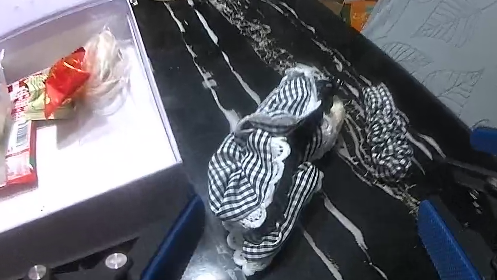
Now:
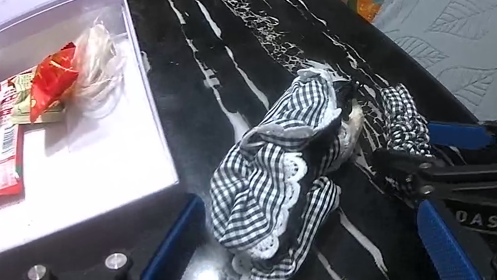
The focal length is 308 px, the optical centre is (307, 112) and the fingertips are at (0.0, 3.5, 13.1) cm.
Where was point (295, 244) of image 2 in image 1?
[281, 218]
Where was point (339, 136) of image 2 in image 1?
[321, 127]
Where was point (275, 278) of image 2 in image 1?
[263, 248]
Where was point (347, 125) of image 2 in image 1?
[329, 118]
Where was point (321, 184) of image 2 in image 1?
[305, 168]
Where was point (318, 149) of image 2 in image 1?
[303, 138]
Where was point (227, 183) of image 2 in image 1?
[223, 165]
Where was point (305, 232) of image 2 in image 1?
[290, 207]
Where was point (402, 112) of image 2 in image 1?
[381, 108]
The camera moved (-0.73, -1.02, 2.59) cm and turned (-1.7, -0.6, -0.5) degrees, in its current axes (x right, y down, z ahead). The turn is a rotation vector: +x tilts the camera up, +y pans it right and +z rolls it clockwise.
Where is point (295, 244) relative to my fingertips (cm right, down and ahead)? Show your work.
Same point in image 1: (281, 218)
Lens distortion: too large to triangulate
Estimated depth ≈ 14.0 cm
Right of the camera ≈ -0.6 cm
Down from the camera ≈ 6.4 cm
Offset = (right, down, depth) - fingertips = (-0.6, 6.4, 14.0) - (0.0, 3.5, 13.1) = (-0.6, 2.9, 0.9) cm
Would closing now pinch that exact spot? no
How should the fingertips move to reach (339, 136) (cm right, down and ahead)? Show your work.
Same point in image 1: (321, 127)
Lens distortion: small
With the camera's turn undone = (321, 127) rotated by (1.7, 0.6, 0.5) degrees = (324, 118)
Disparity in y = 118 - 136 = -18 px
Pixels from centre = 118 - 112 = 6 px
Depth = (focal length · move down - pixels from centre · move ahead) / disparity = (308 · (-1.02) - 6 · 2.59) / (-18) = (-314.16 - 15.54) / (-18) = -329.7 / (-18) = 18.3 cm
Right of the camera = (x - centre x) · depth / focal length = (339 - 307) · 18.3 / 308 = 1.9 cm
Down from the camera = (y - centre y) · depth / focal length = (136 - 112) · 18.3 / 308 = 1.4 cm
Offset = (right, down, depth) - fingertips = (1.9, 1.4, 18.3) - (0.0, 3.5, 13.1) = (1.9, -2.1, 5.2) cm
Would closing now pinch that exact spot? no
